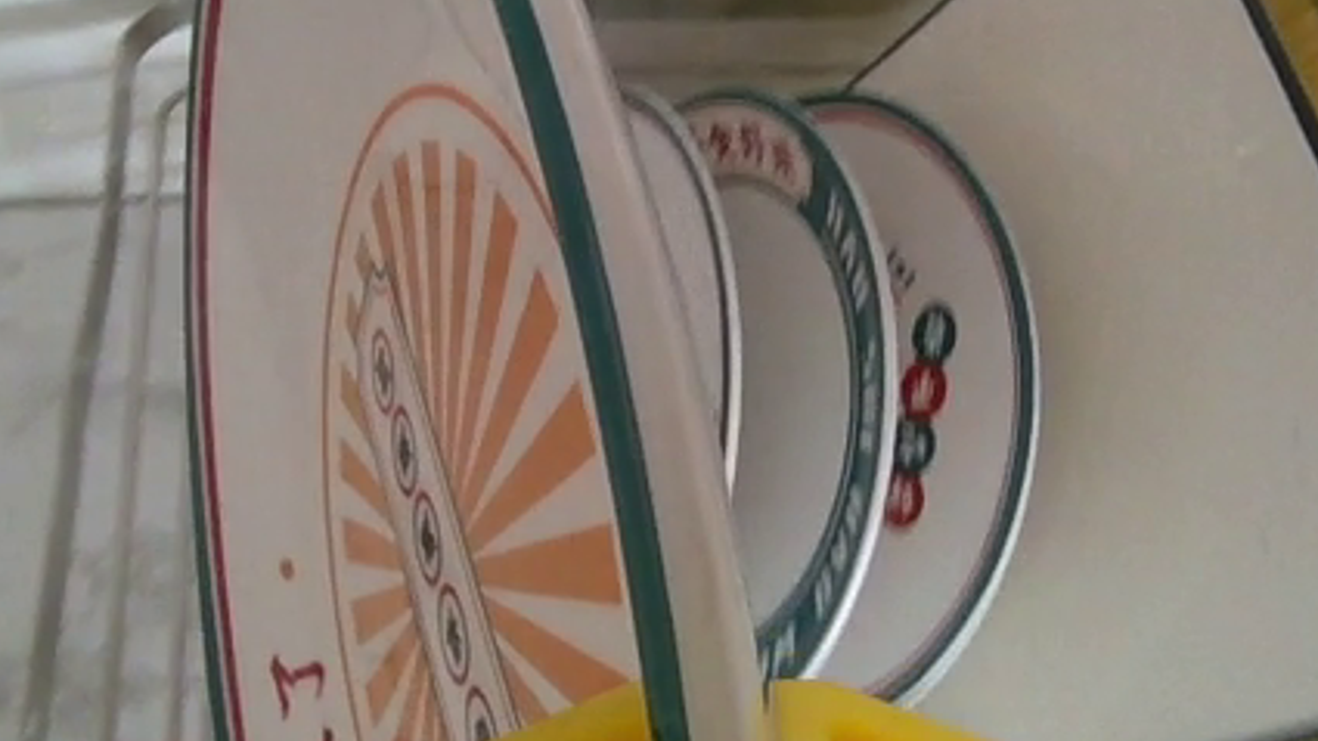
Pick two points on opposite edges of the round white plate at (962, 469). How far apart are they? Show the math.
Physical span ≈ 13.9 cm
Edges: (918, 119), (937, 677)
Apparent span = sqrt((937 - 918)^2 + (677 - 119)^2) = 558 px
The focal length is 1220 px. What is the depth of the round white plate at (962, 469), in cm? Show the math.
Distance from the camera = focal length * physical span / apparent span = 1220 * 13.9 / 558 = 30.4 cm
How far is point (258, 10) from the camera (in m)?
0.18
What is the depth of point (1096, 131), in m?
0.30
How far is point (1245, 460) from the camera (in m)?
0.26
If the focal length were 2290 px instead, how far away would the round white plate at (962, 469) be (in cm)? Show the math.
Distance from the camera = focal length * physical span / apparent span = 2290 * 13.9 / 558 = 57.0 cm
